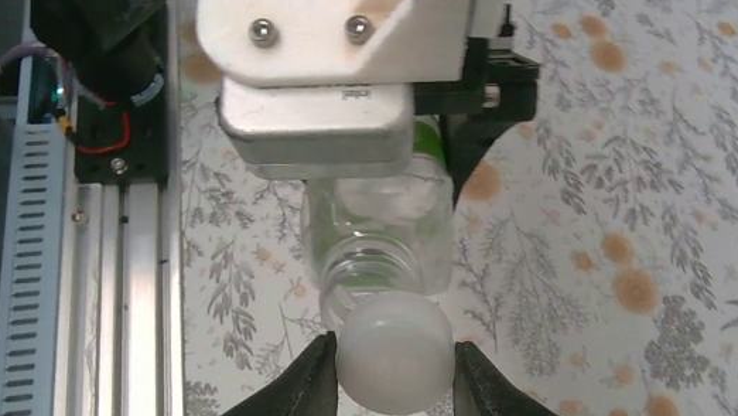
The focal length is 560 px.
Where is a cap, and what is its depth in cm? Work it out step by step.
Position in the image: (395, 351)
Edge pixels: (395, 292), (395, 415)
Size in pixels = 415 - 292 = 123 px
Actual size ≈ 3.2 cm
Distance = focal length · actual size / size in pixels = 560 · 3.2 / 123 = 14.6 cm
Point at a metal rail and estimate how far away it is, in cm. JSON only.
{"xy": [106, 299], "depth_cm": 42.0}
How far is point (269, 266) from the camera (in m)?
0.448
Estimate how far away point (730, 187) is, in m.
0.546
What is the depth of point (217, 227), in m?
0.453
